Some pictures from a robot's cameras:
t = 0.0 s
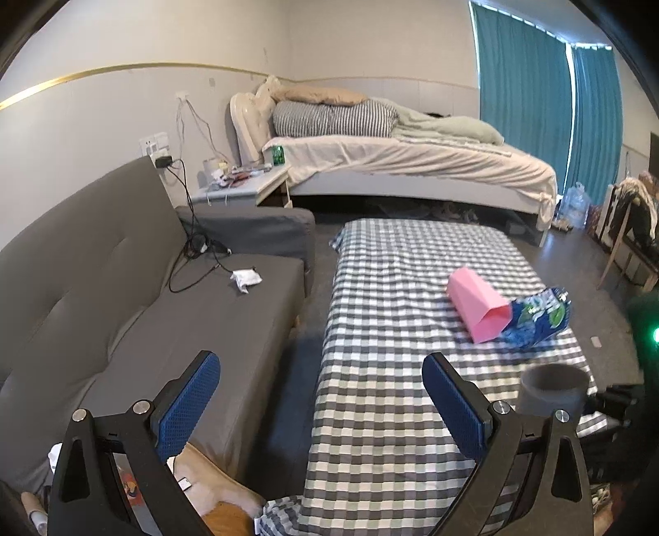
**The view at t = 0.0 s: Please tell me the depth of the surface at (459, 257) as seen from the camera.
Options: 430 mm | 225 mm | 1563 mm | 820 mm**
430 mm

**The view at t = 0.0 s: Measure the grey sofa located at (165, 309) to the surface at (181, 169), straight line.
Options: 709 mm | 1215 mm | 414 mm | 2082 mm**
709 mm

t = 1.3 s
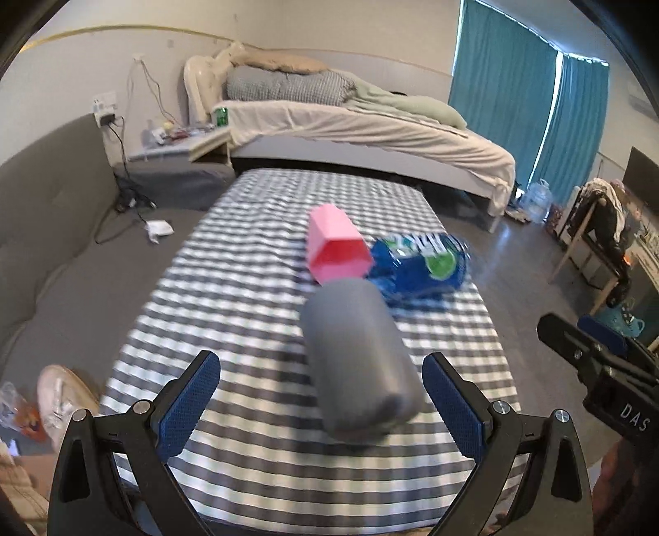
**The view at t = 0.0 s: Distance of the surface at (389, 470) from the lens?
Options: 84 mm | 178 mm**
178 mm

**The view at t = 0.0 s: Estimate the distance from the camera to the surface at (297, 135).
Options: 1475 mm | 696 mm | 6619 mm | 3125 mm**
1475 mm

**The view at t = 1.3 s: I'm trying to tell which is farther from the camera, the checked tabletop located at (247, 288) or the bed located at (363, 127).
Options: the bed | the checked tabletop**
the bed

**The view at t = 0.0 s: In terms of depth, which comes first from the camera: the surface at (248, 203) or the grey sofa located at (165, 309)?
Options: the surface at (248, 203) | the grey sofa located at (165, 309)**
the grey sofa located at (165, 309)

